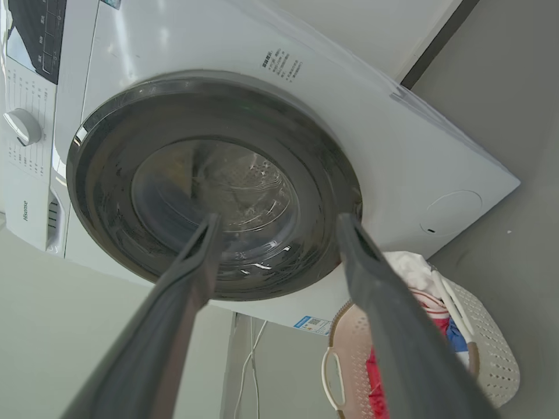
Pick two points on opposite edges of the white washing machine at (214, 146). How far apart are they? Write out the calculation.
Physical size ~ 81.6 cm
Opposite edges: (6, 88), (476, 219)
Size in pixels = sqrt((476 - 6)**2 + (219 - 88)**2) = 488 px
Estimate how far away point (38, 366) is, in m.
1.003
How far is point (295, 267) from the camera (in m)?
0.573
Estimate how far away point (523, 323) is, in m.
0.442
